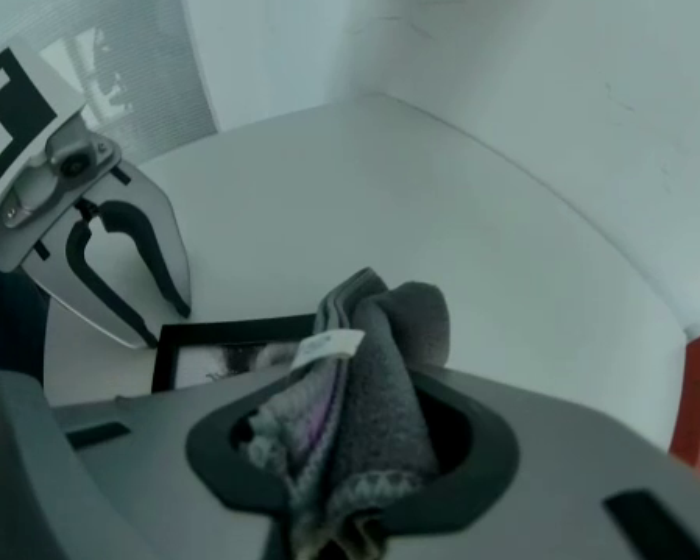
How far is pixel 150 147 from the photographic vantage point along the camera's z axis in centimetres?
90.0

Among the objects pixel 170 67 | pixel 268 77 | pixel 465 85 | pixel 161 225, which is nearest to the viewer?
pixel 161 225

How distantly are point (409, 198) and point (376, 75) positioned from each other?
0.372m

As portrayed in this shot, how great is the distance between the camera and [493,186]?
0.245 m

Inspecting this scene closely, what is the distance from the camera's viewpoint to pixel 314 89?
521 millimetres

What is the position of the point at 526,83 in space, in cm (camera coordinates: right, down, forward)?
(22.7, -24.1, 19.0)

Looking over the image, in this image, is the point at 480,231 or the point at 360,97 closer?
the point at 480,231

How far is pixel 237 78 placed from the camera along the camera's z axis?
67.9 cm

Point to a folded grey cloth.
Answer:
(371,378)

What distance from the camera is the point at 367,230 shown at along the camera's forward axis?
0.209 metres

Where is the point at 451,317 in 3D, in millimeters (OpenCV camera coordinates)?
(75, 29, 167)

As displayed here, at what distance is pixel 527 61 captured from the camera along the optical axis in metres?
0.170

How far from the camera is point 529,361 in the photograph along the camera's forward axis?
0.486 feet

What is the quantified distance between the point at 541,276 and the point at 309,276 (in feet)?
0.686

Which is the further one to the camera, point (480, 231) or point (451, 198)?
point (451, 198)

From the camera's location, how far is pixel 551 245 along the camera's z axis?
0.658 ft

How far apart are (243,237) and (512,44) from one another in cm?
39.6

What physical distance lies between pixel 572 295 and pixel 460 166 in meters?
0.201
